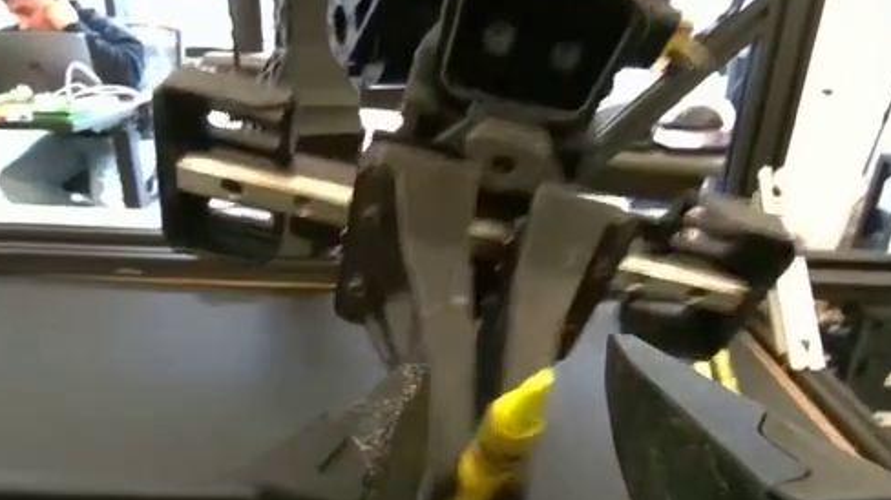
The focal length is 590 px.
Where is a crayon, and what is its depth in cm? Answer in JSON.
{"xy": [490, 455], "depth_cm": 10.8}
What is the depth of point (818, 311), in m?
0.485
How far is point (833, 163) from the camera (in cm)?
275.7
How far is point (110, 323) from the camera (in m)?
0.406
